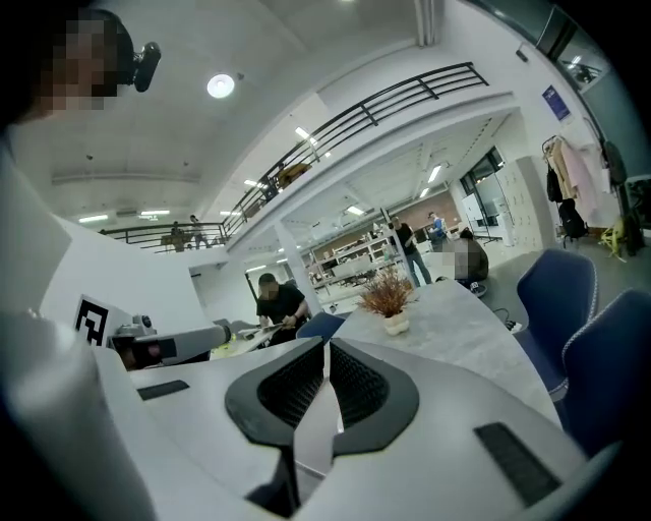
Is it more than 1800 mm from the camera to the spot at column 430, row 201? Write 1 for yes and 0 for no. 1
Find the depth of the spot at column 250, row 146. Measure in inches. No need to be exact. 131
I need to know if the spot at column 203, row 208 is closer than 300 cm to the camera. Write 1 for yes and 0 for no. 0
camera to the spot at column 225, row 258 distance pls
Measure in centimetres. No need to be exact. 416
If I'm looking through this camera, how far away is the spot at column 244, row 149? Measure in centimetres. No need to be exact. 340
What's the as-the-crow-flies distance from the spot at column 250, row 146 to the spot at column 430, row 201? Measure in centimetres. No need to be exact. 586
